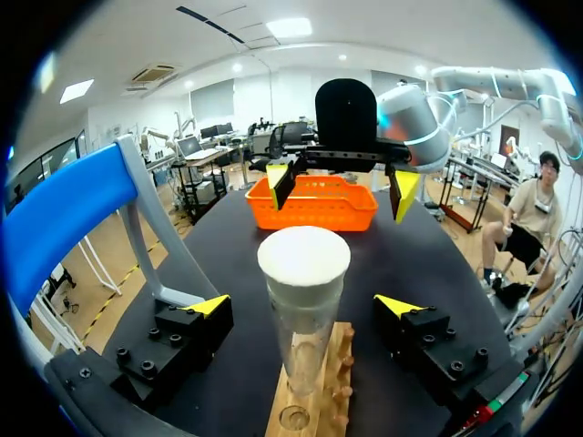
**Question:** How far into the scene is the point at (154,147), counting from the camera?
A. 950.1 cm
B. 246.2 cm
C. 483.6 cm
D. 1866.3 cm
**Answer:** B

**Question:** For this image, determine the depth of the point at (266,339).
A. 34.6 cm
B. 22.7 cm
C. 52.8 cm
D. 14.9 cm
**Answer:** B

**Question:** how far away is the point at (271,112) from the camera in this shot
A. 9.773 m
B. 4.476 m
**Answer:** B

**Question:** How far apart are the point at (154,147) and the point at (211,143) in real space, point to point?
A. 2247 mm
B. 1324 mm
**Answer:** A

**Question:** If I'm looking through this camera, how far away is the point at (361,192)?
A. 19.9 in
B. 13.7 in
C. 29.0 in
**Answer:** A

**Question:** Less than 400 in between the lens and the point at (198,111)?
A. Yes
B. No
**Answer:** A

